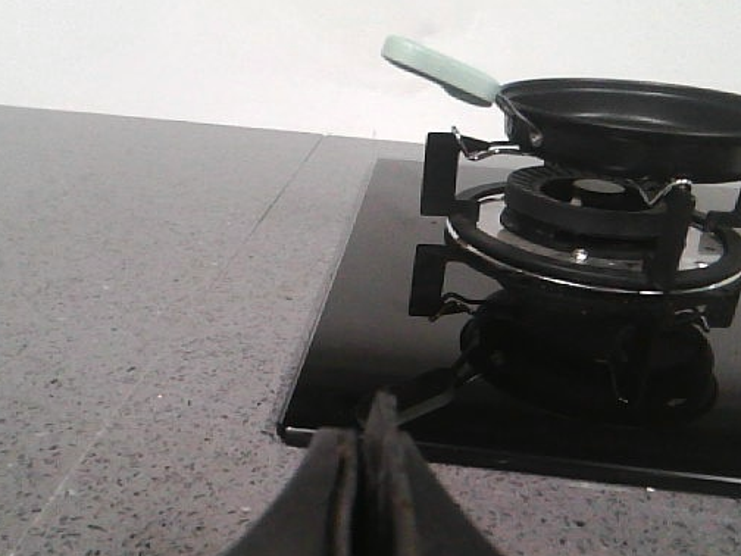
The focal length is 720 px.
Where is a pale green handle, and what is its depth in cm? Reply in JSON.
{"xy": [468, 84], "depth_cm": 35.8}
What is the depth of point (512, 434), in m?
0.261
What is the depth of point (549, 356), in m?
0.316
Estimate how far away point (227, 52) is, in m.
0.682
